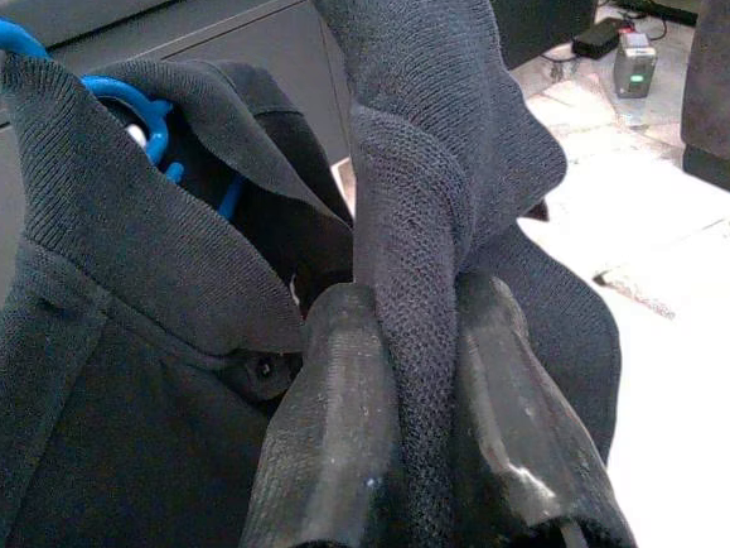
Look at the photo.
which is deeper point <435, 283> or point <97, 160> point <97, 160>
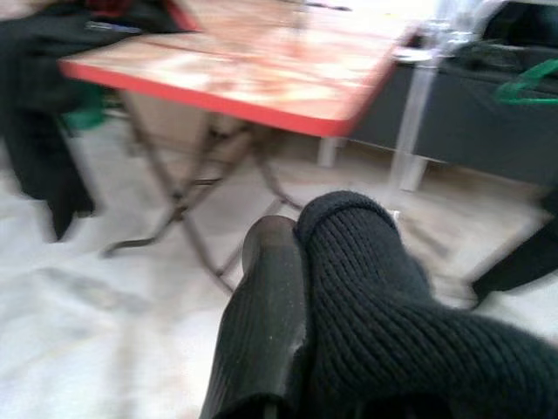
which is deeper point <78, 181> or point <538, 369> point <78, 181>
